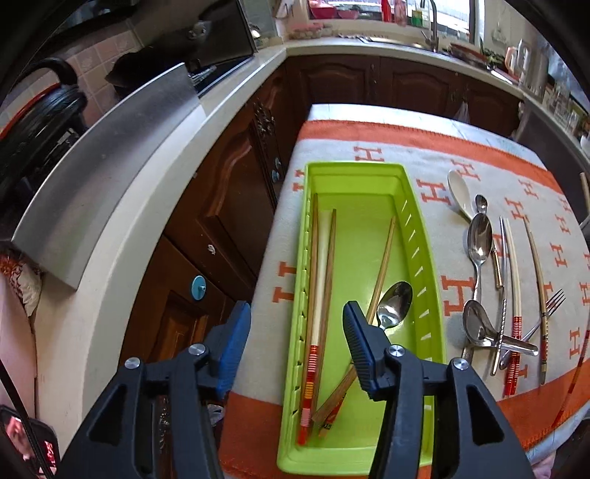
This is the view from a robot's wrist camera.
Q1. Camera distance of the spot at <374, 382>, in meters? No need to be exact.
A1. 0.07 m or so.

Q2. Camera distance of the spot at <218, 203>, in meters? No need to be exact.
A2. 0.37 m or so.

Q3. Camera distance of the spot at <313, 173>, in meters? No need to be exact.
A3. 0.26 m or so.

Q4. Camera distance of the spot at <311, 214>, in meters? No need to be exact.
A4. 0.24 m or so.

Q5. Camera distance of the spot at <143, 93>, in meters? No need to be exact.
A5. 0.19 m or so.

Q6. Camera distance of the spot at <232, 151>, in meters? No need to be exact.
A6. 0.40 m or so.

